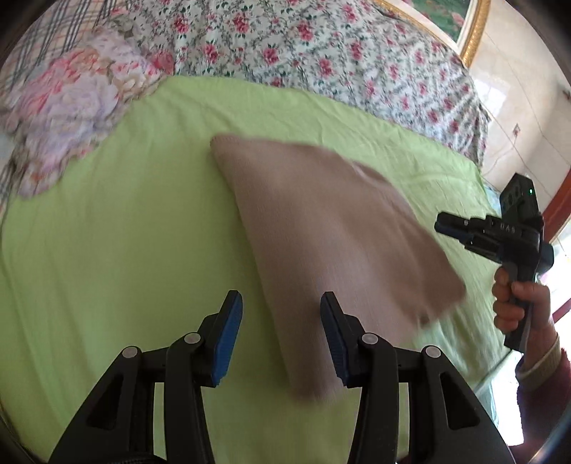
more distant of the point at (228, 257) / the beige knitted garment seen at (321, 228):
the point at (228, 257)
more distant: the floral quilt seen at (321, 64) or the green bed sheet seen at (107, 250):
the floral quilt
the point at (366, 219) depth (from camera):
20.9 centimetres
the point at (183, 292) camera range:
17.3 centimetres
